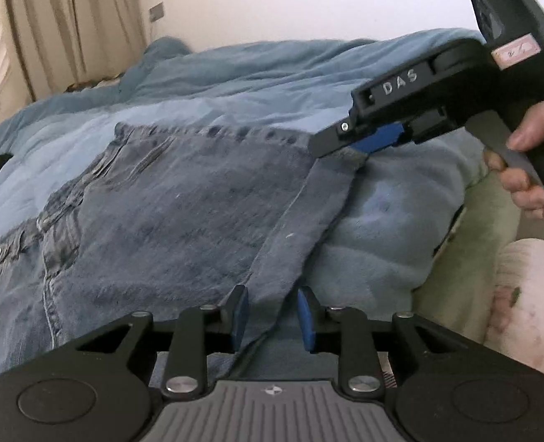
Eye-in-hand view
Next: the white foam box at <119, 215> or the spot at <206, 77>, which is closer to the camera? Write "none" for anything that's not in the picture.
none
At which pixel can you see a blue blanket, and how far away, in centimetres? Write "none" for anything that's not in the picture.
<391, 206>, 20.8 cm
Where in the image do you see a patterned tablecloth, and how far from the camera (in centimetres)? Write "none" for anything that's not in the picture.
none
